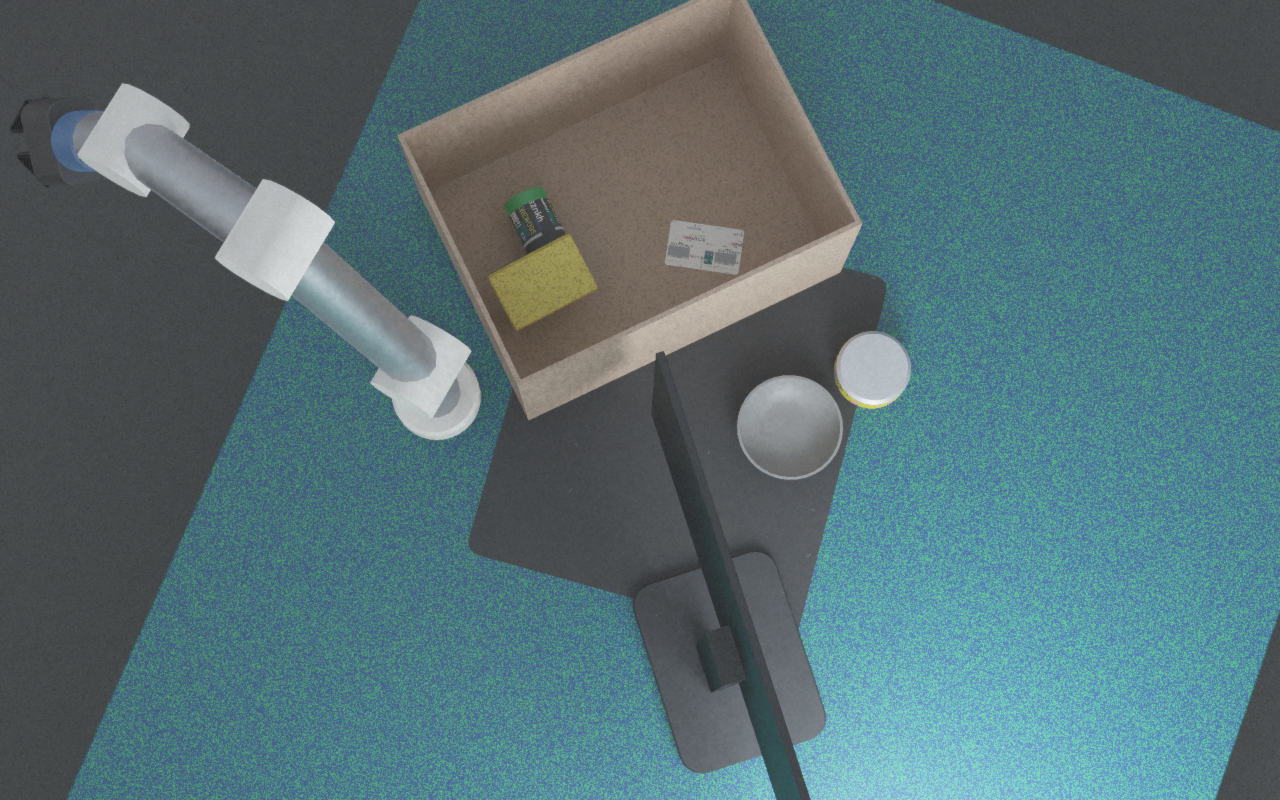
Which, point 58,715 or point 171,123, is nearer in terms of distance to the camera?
point 171,123

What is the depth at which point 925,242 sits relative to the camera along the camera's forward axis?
229.6 centimetres

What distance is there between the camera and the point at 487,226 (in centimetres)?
229.2

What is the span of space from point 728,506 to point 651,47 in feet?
1.714

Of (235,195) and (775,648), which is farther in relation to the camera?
(775,648)

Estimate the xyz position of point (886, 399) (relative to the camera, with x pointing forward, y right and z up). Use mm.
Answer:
(2229, 279, 1)

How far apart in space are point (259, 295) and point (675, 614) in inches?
41.57

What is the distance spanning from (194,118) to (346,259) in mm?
849

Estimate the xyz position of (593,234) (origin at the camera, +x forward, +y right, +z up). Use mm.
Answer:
(2292, -54, 192)

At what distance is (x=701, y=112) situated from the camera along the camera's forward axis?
231.7 cm

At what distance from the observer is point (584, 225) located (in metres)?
2.293

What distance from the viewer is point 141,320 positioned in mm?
2964

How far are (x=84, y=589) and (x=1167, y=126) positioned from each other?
1.660m

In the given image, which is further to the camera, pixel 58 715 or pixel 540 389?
pixel 58 715

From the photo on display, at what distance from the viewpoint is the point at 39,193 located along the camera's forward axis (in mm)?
2996

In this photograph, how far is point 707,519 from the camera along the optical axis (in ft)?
5.947

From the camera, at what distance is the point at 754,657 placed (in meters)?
1.768
